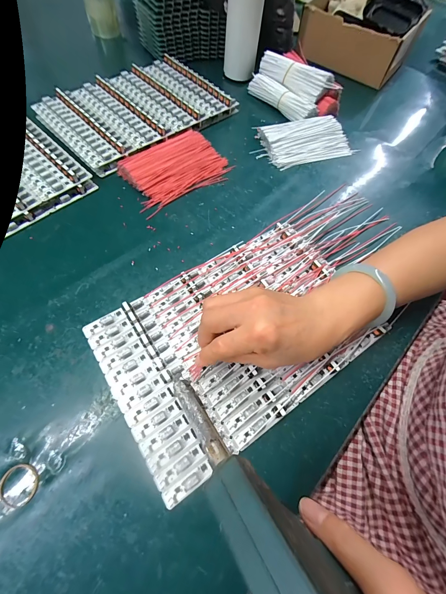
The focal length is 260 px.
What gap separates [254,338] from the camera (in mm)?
201

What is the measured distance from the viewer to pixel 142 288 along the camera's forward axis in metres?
0.313

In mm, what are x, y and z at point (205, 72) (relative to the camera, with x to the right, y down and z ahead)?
(-34, -433, 502)

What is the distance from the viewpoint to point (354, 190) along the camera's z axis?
41.4cm

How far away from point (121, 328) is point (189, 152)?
0.953 ft

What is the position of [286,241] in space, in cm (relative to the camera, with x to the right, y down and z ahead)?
(8.5, -7.5, 35.0)

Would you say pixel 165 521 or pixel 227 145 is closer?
pixel 165 521

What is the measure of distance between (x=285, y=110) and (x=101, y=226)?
1.330 feet

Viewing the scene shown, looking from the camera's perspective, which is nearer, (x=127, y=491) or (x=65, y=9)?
(x=127, y=491)

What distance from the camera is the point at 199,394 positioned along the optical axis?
264 millimetres

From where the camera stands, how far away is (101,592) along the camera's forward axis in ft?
0.647

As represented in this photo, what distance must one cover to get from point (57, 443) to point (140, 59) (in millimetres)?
734

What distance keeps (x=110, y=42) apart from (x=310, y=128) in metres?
0.483

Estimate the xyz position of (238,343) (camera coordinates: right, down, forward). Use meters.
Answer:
(0.013, 0.037, 0.210)

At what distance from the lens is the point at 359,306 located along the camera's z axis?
23.7cm

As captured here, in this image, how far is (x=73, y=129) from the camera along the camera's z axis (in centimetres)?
40.2

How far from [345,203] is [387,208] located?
0.066 m

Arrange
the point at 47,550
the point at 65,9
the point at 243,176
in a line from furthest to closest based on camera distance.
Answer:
1. the point at 65,9
2. the point at 243,176
3. the point at 47,550

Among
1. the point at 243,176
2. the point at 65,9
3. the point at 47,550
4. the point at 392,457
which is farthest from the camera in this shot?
the point at 65,9

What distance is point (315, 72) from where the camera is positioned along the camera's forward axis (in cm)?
45.7

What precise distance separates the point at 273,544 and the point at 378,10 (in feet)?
2.810

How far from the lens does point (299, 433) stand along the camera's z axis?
25.5 centimetres
